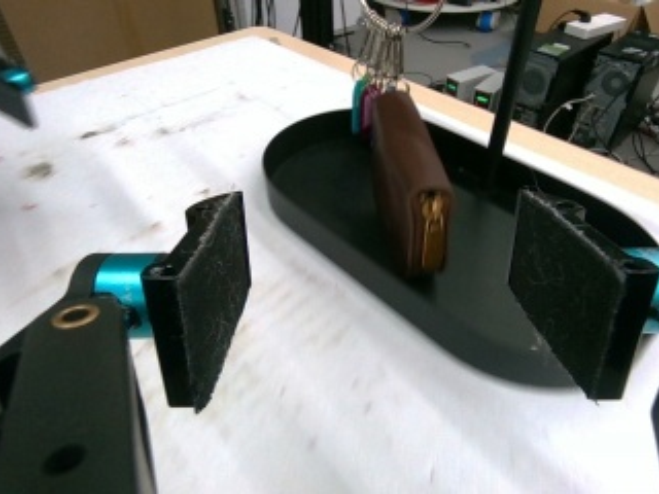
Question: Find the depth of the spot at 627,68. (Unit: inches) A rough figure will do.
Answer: Estimated at 54 in.

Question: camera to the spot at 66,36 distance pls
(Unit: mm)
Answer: The spot at 66,36 sits about 1733 mm away.

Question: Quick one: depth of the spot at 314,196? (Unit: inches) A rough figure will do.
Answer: Somewhere near 14 in.

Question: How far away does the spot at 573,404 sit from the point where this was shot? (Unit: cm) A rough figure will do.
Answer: About 22 cm.

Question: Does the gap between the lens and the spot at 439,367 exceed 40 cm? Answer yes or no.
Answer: No

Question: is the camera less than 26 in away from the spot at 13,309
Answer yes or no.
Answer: Yes

